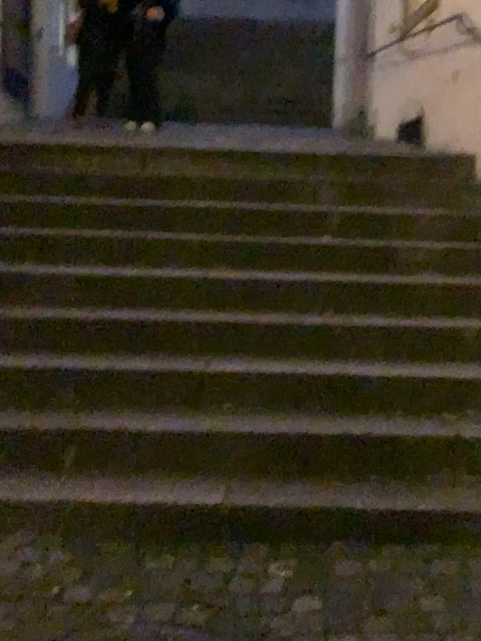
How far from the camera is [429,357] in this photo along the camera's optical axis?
3.70 m

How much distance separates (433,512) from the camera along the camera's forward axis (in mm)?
2970

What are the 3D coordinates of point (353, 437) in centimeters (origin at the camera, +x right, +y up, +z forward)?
(43, -44, 328)

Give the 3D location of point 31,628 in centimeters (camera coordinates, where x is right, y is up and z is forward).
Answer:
(-56, -82, 239)

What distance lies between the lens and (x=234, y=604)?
8.35 feet

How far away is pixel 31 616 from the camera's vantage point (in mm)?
2442

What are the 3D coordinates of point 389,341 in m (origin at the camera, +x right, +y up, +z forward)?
(0.66, -0.09, 3.73)

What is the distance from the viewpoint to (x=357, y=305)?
3984mm

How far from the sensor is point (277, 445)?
3311 mm

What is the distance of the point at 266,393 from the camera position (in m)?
3.57

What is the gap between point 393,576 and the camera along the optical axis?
2639mm

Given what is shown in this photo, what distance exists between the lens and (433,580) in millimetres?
2607
